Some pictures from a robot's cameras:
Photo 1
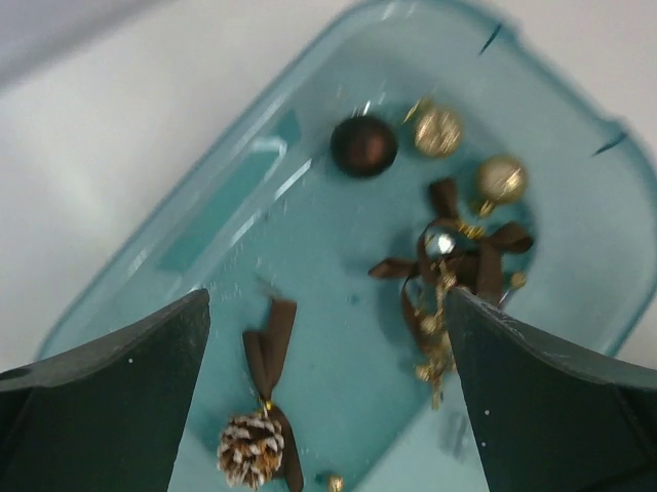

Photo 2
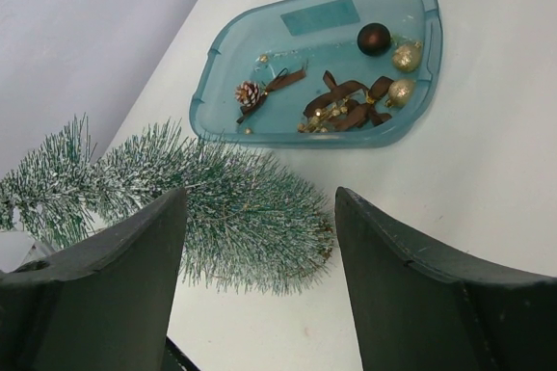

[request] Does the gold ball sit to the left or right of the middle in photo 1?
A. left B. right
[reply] B
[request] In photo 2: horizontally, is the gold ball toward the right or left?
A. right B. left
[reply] A
